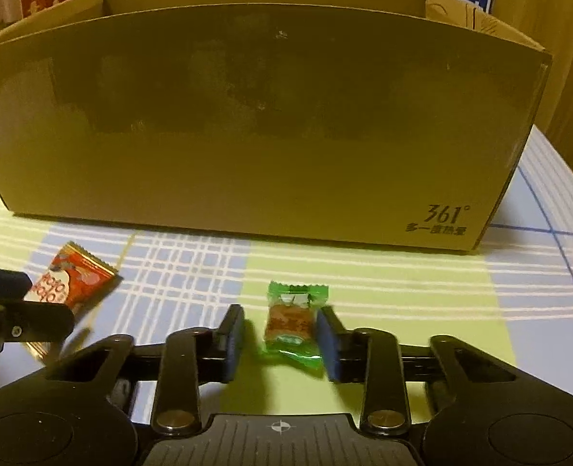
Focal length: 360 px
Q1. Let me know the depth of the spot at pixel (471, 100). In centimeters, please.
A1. 13.3

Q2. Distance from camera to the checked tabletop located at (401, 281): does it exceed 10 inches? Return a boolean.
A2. False

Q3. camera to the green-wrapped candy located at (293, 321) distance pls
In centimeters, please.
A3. 14.5

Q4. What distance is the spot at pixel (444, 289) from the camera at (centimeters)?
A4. 18.8

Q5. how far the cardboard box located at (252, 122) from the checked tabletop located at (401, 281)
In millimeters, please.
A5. 116

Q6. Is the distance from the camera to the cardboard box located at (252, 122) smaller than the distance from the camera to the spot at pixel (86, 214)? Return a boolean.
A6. True

